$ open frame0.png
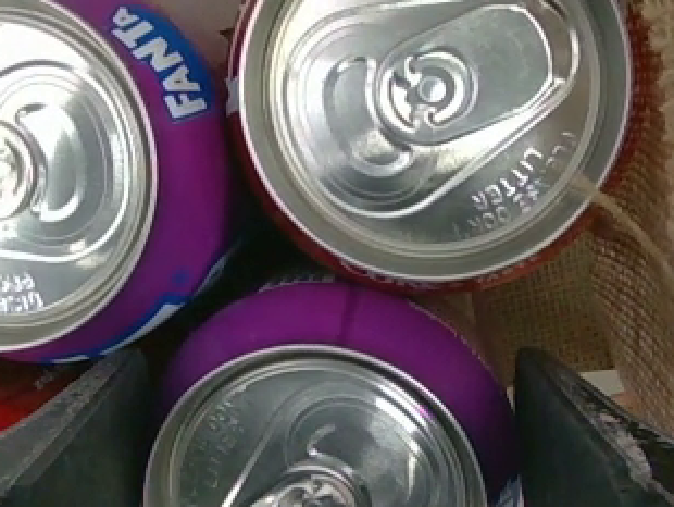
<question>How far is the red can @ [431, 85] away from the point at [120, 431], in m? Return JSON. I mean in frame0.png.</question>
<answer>{"result_m": 0.066}</answer>
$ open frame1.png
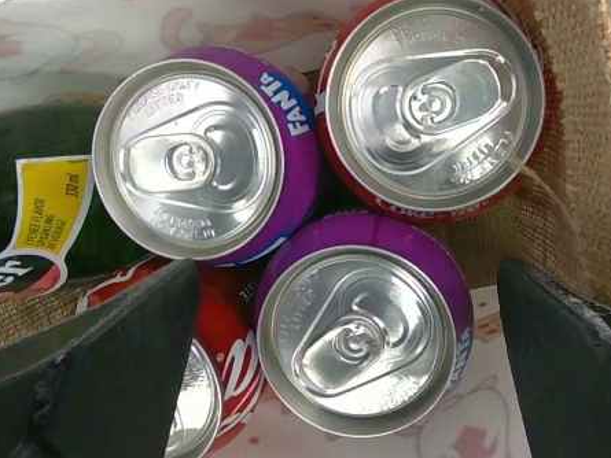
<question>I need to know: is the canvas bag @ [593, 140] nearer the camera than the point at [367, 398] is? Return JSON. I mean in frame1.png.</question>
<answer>{"result": true}</answer>
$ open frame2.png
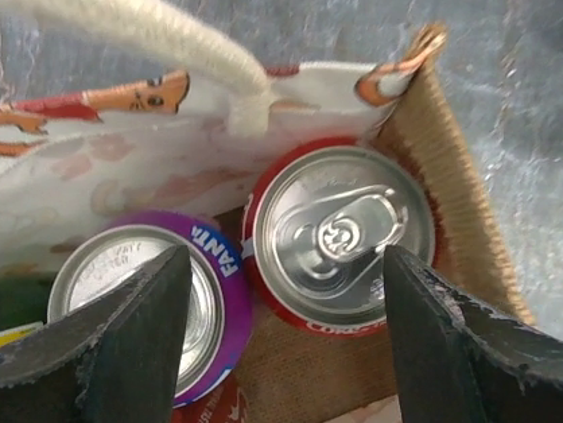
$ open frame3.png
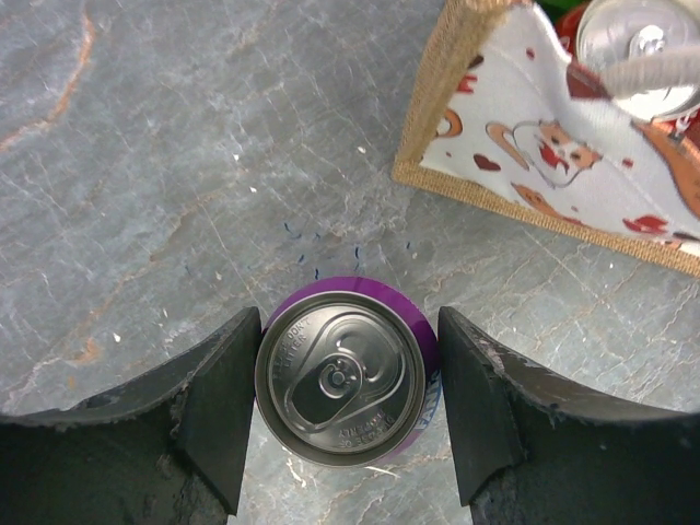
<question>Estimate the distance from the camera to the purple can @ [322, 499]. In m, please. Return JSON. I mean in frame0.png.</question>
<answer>{"result_m": 0.128}</answer>
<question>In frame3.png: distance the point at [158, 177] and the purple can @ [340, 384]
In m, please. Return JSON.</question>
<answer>{"result_m": 0.206}</answer>
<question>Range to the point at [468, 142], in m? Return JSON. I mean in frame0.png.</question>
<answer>{"result_m": 0.120}</answer>
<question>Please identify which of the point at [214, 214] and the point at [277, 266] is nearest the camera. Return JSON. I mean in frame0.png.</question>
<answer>{"result": "point at [214, 214]"}</answer>
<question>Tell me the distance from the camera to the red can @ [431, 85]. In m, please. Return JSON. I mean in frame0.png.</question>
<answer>{"result_m": 0.118}</answer>
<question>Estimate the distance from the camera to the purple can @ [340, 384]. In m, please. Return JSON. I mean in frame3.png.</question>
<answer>{"result_m": 0.132}</answer>
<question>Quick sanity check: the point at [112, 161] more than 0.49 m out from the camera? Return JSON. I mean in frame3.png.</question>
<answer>{"result": false}</answer>
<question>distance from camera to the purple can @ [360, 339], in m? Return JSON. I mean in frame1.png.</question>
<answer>{"result_m": 0.145}</answer>
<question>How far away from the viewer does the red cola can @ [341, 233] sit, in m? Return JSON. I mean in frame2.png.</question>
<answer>{"result_m": 0.159}</answer>
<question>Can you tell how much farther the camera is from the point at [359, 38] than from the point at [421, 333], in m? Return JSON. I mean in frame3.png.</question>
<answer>{"result_m": 0.146}</answer>
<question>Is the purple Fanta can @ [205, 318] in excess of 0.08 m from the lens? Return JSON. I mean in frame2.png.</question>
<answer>{"result": true}</answer>
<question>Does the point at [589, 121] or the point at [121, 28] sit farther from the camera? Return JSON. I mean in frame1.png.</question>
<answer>{"result": "point at [121, 28]"}</answer>
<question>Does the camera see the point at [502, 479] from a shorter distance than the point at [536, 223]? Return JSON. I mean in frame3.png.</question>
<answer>{"result": true}</answer>
